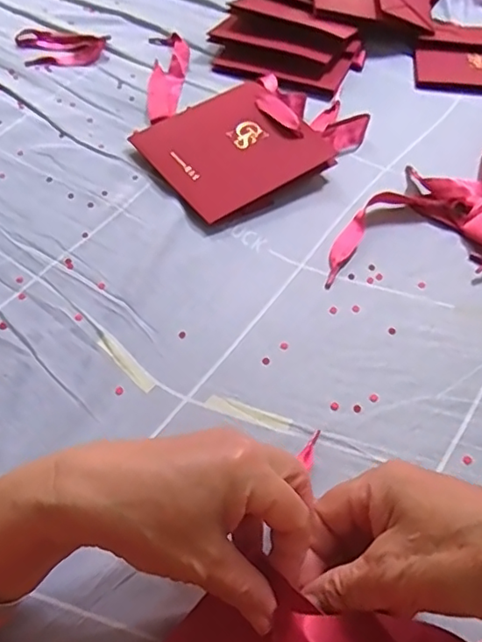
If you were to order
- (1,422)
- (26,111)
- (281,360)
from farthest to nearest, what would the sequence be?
1. (26,111)
2. (281,360)
3. (1,422)

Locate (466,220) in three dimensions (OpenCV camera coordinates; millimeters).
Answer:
(192, -84, 514)

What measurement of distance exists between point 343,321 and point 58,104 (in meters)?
0.399

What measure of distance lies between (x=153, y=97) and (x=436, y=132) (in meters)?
0.295

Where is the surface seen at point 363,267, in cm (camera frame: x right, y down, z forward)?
(9.8, -4.2, 47.7)

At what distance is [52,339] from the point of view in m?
0.409

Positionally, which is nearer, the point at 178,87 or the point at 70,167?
the point at 70,167

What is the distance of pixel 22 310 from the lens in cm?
42.8

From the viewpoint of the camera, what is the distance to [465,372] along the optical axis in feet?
1.358

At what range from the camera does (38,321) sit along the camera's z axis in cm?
41.8

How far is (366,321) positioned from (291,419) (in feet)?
0.359

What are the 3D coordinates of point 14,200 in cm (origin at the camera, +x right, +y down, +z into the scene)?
(-20.4, -10.8, 51.4)

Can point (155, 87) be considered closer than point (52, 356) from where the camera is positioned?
No

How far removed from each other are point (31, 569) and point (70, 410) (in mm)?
145

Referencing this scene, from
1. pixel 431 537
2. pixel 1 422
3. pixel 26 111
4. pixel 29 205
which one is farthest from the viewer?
pixel 26 111

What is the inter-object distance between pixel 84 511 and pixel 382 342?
0.883ft

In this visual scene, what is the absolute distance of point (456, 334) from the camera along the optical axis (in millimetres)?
437

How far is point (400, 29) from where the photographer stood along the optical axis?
72.0 cm

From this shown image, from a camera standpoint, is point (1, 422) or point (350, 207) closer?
point (1, 422)

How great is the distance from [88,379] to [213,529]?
0.612 ft

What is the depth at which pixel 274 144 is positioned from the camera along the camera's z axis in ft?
1.801

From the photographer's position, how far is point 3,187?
1.723 ft

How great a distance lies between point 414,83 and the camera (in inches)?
26.80
